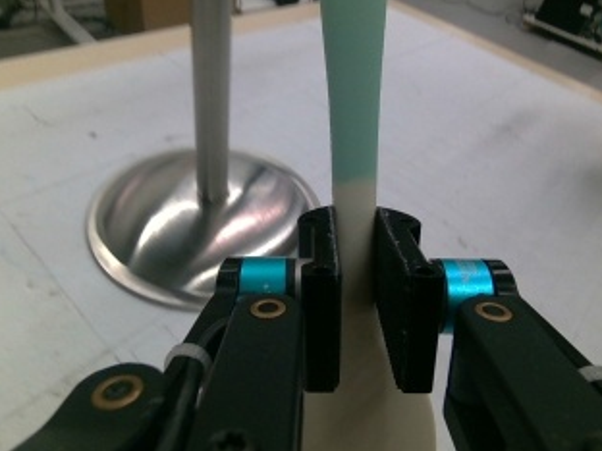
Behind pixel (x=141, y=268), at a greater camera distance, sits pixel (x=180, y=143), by 9.4 cm.
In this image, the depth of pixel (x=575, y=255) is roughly 30.6 cm.
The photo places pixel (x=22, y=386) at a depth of 18.8 cm.
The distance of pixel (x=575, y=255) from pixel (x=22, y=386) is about 35.3 cm.
